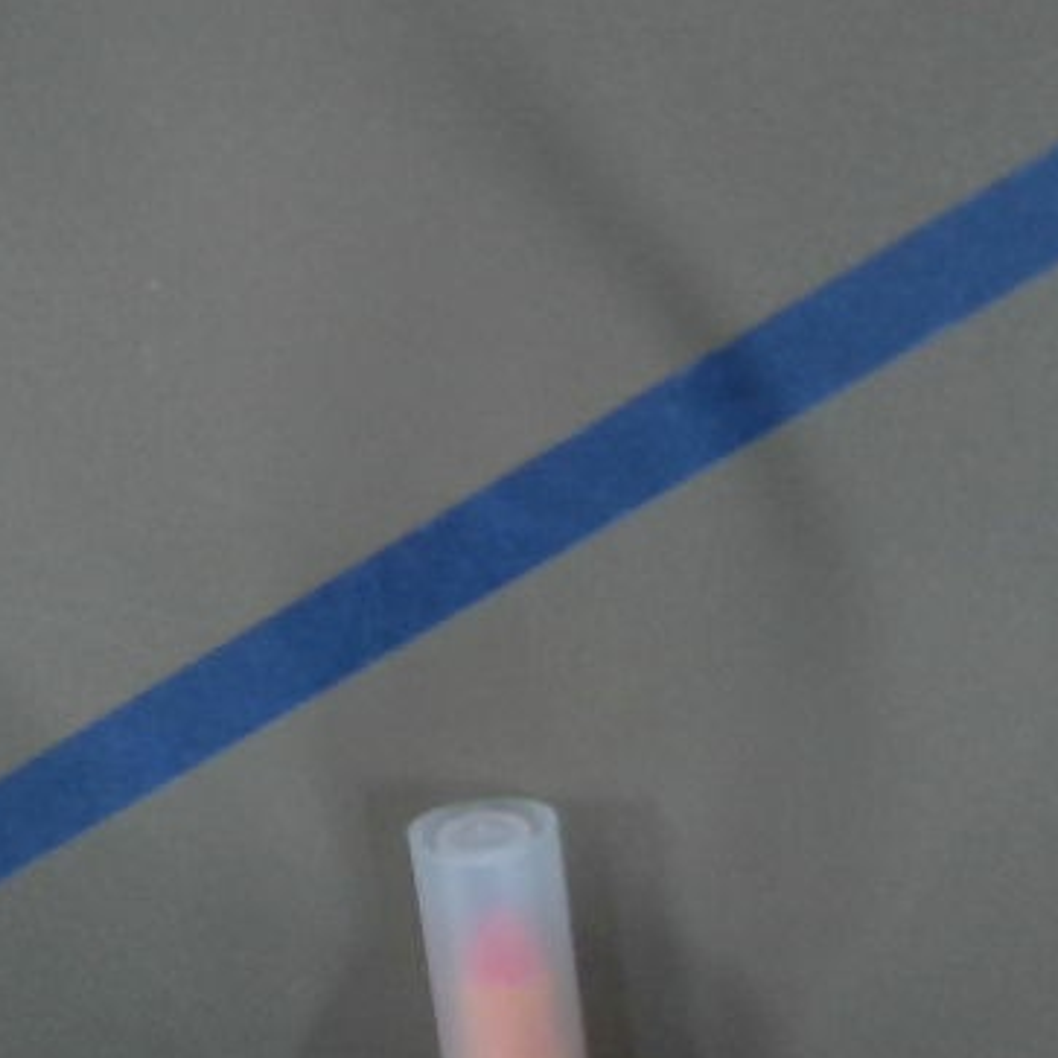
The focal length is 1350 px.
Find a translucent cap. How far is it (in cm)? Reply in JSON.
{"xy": [485, 855], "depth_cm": 13.8}
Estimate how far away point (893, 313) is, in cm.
13.4
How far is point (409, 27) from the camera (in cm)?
13.3
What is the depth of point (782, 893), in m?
0.147
